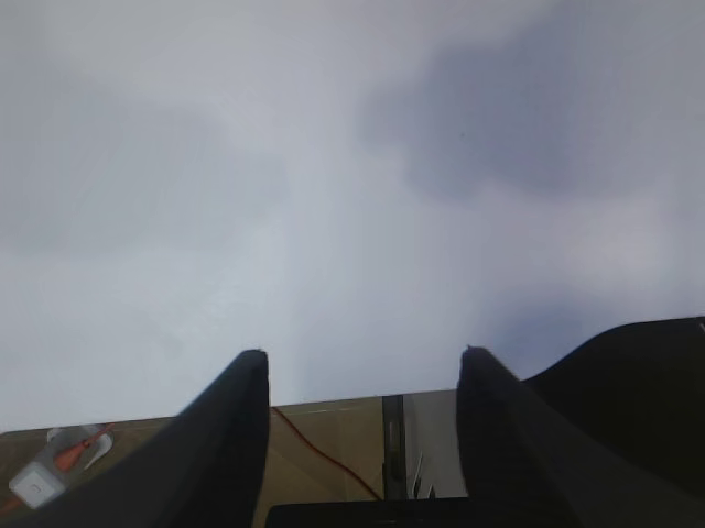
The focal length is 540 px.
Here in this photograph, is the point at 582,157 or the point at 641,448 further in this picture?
the point at 641,448

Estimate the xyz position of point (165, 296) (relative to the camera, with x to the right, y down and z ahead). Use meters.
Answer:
(-0.085, 0.023, 0.247)

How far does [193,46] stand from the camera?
0.743ft

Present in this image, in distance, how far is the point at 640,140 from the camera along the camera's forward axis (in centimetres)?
23.3

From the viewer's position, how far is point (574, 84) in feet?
0.75

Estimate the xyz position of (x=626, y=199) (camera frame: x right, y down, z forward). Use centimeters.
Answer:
(11.9, -2.0, 23.7)

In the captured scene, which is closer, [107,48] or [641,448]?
[107,48]

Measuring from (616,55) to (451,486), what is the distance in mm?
230

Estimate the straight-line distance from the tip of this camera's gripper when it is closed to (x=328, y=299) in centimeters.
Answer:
12.7

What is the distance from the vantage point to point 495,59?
22.7 cm

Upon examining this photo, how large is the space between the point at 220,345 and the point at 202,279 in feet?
0.11

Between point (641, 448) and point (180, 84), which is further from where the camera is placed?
point (641, 448)

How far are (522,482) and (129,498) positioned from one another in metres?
0.06

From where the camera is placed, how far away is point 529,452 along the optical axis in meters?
0.08

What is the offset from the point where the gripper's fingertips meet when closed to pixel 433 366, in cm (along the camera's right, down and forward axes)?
(3.5, 2.5, 13.3)

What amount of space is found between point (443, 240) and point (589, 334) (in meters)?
0.08

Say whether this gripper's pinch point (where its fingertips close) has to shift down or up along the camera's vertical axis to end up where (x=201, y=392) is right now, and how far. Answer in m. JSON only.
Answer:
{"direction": "down", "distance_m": 0.037}

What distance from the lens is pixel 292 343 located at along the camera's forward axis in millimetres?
251

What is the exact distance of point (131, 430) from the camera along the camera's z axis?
739 mm

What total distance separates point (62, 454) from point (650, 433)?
707 millimetres

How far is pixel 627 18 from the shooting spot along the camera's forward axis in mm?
224

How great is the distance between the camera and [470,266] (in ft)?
0.80

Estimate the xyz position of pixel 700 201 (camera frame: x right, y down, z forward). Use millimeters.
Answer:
(151, -19, 238)

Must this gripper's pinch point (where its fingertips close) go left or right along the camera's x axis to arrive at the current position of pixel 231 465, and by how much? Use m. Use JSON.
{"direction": "left", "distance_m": 0.022}

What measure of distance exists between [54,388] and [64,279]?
54 mm
